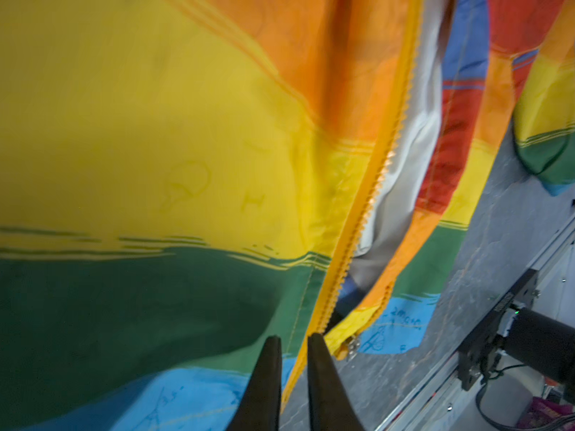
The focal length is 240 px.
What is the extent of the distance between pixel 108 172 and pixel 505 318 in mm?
421

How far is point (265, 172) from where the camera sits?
0.080 m

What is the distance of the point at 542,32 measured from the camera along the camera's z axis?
152 mm

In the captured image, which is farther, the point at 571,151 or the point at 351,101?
the point at 571,151

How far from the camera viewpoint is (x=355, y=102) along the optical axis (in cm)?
7.9

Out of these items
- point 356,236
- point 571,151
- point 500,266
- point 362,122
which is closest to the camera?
point 362,122

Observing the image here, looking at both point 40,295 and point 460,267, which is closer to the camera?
point 40,295

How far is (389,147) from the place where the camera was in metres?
0.091

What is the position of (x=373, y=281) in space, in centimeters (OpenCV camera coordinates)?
(4.1, 2.9, 11.6)

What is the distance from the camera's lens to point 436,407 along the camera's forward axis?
27.3cm

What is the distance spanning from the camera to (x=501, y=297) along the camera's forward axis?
1.028ft

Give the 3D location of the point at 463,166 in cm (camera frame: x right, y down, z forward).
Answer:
(8.0, -2.1, 10.9)

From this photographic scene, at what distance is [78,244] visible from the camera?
6.3 centimetres

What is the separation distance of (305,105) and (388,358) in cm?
20.2

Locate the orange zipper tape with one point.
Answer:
(362, 209)

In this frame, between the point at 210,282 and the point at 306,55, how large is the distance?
3.04 inches

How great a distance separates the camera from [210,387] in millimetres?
102

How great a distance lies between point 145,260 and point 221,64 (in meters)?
0.057
